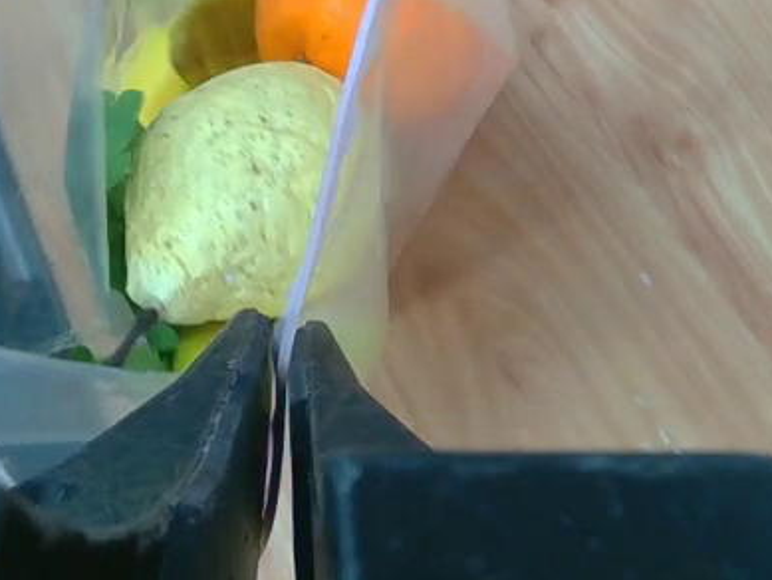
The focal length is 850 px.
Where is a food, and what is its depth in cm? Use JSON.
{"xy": [231, 155], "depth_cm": 21.4}
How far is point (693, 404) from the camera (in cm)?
31.8
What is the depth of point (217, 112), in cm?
21.8
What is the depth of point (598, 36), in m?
0.37
